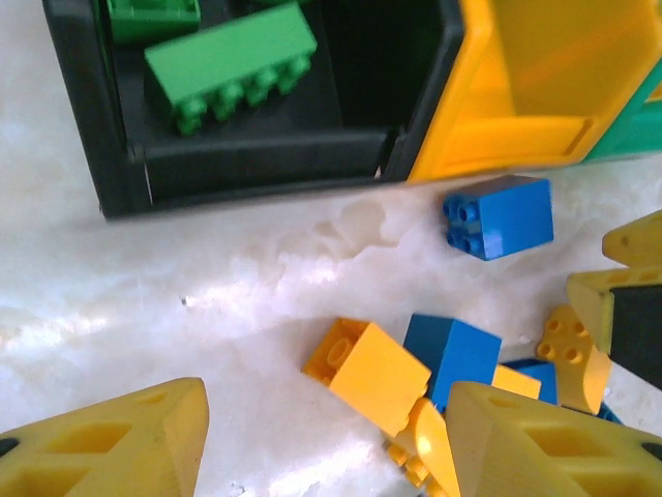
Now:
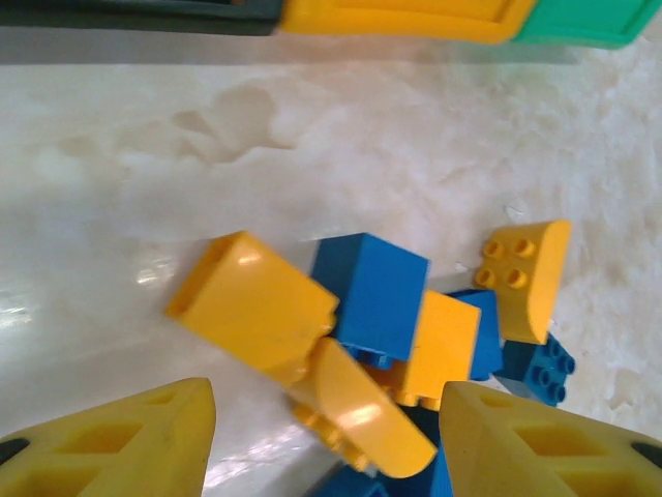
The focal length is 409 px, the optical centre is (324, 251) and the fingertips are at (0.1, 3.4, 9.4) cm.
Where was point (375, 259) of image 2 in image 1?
[460, 339]
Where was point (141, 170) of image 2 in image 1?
[292, 266]
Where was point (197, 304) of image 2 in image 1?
[338, 373]
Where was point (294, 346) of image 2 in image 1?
[400, 405]
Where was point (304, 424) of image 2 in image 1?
[396, 461]
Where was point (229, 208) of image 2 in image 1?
[348, 293]
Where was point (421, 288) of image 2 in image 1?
[495, 364]
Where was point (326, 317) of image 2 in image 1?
[424, 385]
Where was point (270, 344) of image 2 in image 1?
[385, 403]
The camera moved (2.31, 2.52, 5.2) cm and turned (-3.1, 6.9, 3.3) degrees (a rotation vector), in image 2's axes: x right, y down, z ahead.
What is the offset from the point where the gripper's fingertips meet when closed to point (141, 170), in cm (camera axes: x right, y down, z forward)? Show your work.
Same point in image 1: (292, 266)
Lens distortion: small
With the camera's turn undone = (292, 266) rotated by (3.1, -6.9, -3.3) degrees = (242, 247)
Parallax in x = 242 - 141 = 101 px
Pixels from centre = 242 - 324 = -82 px
Depth = (focal length * move right - pixels from centre * move ahead) / parallax = (409 * 2.31 - (-82) * 5.2) / 101 = (944.79 - (-426.4)) / 101 = 1371.19 / 101 = 13.6 cm
Right of the camera = (x - centre x) * depth / focal length = (141 - 324) * 13.6 / 409 = -6.1 cm
Down from the camera = (y - centre y) * depth / focal length = (170 - 251) * 13.6 / 409 = -2.7 cm
From the fingertips = (right, down, depth) - fingertips = (-6.1, -2.7, 13.6) - (0.1, 3.4, 9.4) = (-6.2, -6.1, 4.2) cm
Would closing now pinch that exact spot? no
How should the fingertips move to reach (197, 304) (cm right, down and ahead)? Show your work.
Same point in image 1: (338, 373)
Lens distortion: small
With the camera's turn undone = (338, 373) rotated by (3.1, -6.9, -3.3) degrees = (295, 350)
Parallax in x = 295 - 197 = 98 px
Pixels from centre = 295 - 324 = -29 px
Depth = (focal length * move right - pixels from centre * move ahead) / parallax = (409 * 2.31 - (-29) * 5.2) / 98 = (944.79 - (-150.8)) / 98 = 1095.59 / 98 = 11.2 cm
Right of the camera = (x - centre x) * depth / focal length = (197 - 324) * 11.2 / 409 = -3.5 cm
Down from the camera = (y - centre y) * depth / focal length = (304 - 251) * 11.2 / 409 = 1.5 cm
From the fingertips = (right, down, depth) - fingertips = (-3.5, 1.5, 11.2) - (0.1, 3.4, 9.4) = (-3.6, -1.9, 1.8) cm
Would closing now pinch that exact spot? no
